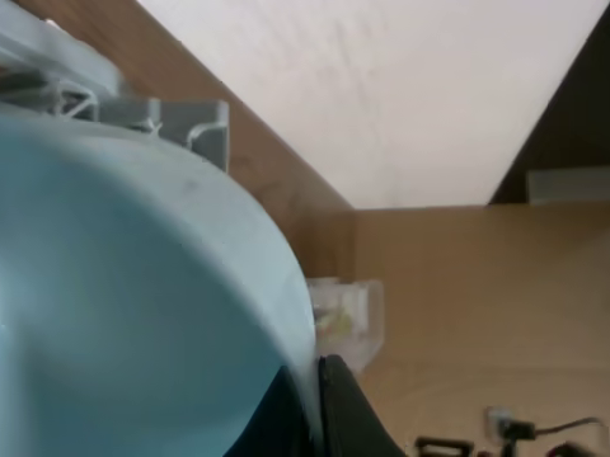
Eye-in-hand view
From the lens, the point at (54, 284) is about 5.2 inches away.
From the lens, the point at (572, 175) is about 41.5 inches away.
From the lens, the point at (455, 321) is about 42.2 inches away.
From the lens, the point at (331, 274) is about 35.0 inches away.
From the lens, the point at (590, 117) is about 31.5 inches away.
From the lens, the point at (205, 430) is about 5.4 inches away.
